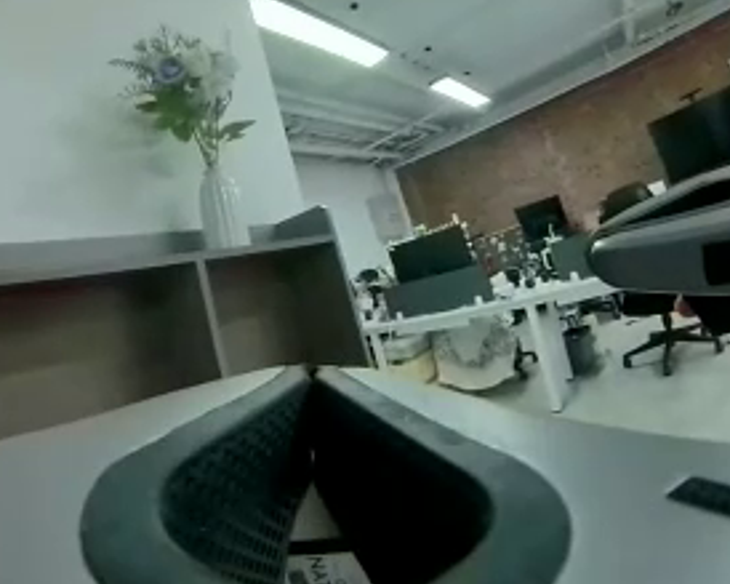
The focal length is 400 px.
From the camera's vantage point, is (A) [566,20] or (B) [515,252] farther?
(A) [566,20]

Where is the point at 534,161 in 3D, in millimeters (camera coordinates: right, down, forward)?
(2275, -1621, 5006)

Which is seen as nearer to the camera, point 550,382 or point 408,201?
point 550,382

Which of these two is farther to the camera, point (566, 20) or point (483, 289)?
point (566, 20)

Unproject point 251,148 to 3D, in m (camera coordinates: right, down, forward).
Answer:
(-0.228, -0.285, 0.752)

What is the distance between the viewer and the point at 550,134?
15.868ft

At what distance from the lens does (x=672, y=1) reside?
344.4 centimetres

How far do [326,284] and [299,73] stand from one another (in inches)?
119.94

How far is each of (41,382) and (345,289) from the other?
471 mm

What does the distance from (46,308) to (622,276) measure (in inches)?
22.54

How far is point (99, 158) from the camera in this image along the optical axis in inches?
19.75

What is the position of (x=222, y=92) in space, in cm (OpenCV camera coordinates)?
(-20.1, -27.8, 49.6)

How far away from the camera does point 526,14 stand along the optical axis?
318.5 cm

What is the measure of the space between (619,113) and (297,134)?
13.285 feet

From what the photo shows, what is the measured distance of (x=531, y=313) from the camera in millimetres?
2722

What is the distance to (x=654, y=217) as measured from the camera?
0.583ft

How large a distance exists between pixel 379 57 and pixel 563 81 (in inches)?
134.09

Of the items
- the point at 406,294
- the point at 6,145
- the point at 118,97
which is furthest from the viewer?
the point at 406,294

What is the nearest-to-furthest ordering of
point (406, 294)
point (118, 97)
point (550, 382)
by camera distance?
point (118, 97), point (550, 382), point (406, 294)

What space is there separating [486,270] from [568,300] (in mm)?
626

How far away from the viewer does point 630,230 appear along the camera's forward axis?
0.178 meters

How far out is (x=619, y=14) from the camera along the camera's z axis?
3553mm

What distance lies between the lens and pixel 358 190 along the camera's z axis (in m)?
5.012
